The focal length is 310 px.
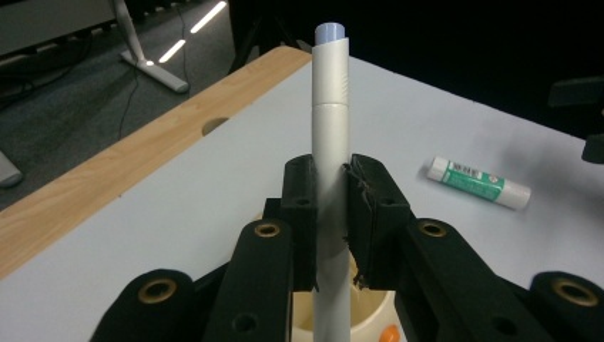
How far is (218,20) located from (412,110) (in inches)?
77.74

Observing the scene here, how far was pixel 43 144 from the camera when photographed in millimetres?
1220

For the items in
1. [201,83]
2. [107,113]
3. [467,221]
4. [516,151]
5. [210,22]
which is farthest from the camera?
[210,22]

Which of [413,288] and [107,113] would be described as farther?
[107,113]

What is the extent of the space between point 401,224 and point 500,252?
274 millimetres

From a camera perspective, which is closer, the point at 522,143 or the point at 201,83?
the point at 522,143

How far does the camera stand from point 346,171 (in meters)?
0.094

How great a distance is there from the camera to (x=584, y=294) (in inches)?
2.24

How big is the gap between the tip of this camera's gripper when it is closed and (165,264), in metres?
0.212

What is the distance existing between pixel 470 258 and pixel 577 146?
46.3 centimetres

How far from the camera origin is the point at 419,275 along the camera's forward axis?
6.4 cm

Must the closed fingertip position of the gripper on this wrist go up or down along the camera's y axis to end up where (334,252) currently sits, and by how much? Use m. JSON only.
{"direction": "down", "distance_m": 0.018}

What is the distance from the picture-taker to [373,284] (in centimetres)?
7.9

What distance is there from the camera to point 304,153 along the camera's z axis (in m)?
0.365

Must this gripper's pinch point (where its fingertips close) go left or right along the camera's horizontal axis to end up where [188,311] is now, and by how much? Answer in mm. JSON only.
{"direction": "left", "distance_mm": 31}

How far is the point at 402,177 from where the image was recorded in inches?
13.58

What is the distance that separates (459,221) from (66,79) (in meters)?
1.864

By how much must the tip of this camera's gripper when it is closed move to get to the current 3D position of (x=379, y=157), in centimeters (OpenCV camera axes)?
(8.2, -2.4, 25.2)

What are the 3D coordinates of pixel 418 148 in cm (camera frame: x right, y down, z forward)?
(14.2, -2.8, 37.8)

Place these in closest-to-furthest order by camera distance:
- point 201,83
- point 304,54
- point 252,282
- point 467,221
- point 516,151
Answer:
point 252,282
point 467,221
point 516,151
point 304,54
point 201,83

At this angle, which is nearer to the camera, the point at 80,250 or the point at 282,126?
the point at 80,250

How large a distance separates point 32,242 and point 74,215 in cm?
4.0

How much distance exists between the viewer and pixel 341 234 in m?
0.099

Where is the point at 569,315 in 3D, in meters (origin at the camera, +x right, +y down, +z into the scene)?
(0.045, 0.024, 0.052)

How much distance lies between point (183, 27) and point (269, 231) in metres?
2.210

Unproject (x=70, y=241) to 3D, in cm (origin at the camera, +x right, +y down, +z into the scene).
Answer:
(-20.9, 6.3, 27.7)

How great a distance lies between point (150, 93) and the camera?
4.809 feet
